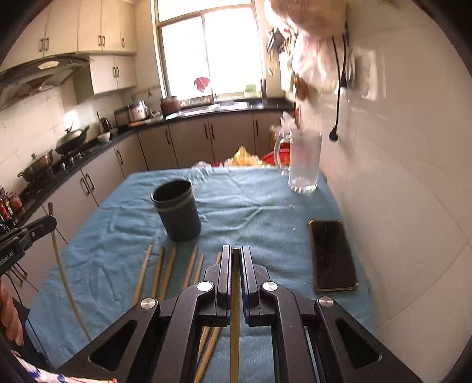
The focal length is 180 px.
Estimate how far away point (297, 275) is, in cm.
26.7
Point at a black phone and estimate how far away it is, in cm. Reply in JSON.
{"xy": [333, 262], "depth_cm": 26.5}
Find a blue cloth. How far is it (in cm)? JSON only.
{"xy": [250, 206], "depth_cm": 42.3}
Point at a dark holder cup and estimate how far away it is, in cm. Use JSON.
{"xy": [171, 206], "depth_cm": 30.0}
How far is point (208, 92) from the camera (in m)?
1.67
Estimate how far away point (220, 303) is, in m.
0.07
